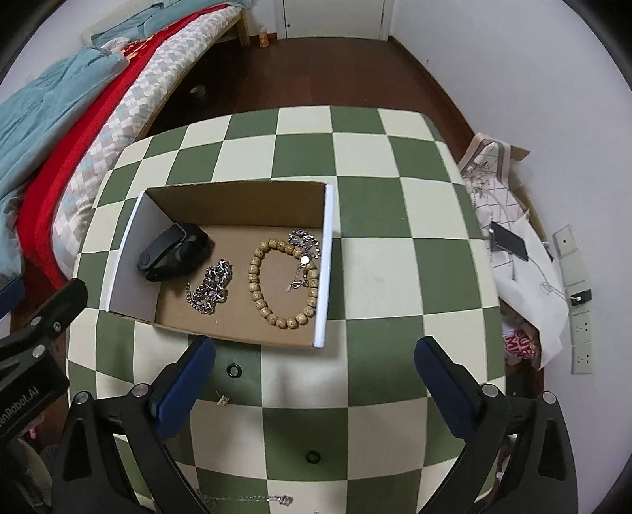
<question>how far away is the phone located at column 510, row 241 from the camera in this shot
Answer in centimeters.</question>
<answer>It's roughly 49.0 cm from the lens.</answer>
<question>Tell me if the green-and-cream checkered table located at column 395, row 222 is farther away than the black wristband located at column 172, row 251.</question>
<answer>yes</answer>
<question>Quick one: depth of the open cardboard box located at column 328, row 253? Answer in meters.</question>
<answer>That's 0.156 m.</answer>
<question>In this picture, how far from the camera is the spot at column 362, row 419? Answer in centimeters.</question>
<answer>The camera is 18.2 cm from the spot at column 362, row 419.</answer>
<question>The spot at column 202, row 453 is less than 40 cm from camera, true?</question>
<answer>yes</answer>
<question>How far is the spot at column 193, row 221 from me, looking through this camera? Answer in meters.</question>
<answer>The camera is 0.233 m from the spot at column 193, row 221.</answer>
